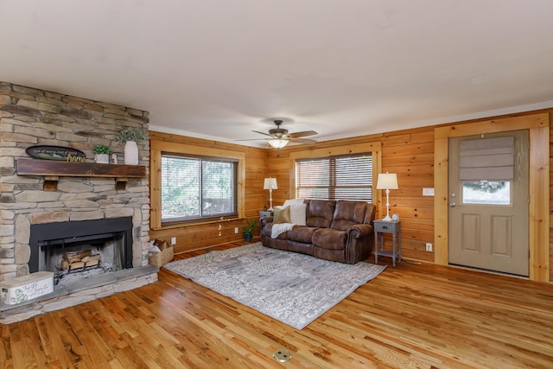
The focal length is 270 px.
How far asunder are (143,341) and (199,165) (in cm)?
379

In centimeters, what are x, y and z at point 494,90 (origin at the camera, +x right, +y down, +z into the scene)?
(248, -107, 304)

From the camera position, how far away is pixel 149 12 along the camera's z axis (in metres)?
1.67

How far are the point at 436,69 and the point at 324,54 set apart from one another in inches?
44.9

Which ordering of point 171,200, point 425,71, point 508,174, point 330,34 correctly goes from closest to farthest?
point 330,34
point 425,71
point 508,174
point 171,200

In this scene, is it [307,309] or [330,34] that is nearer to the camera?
[330,34]

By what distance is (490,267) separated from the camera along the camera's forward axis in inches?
155

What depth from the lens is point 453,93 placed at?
10.3ft

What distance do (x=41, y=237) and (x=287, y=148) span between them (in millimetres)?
4792

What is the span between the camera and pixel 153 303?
295 centimetres

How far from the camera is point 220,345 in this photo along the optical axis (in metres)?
2.20

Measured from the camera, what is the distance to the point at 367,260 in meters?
4.61

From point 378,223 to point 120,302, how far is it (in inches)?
150

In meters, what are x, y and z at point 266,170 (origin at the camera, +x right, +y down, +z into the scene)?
(-0.26, -0.36, 6.99)

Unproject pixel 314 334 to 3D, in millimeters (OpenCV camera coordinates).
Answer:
(329, 1310, 2346)

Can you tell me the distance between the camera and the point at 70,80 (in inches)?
109

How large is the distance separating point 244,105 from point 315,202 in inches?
108

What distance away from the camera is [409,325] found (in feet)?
8.16

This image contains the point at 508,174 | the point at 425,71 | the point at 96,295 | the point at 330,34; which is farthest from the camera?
the point at 508,174

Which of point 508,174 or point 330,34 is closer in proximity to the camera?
point 330,34

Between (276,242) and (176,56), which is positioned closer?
(176,56)

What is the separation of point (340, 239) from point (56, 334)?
3632 mm

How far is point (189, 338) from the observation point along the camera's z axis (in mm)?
2295
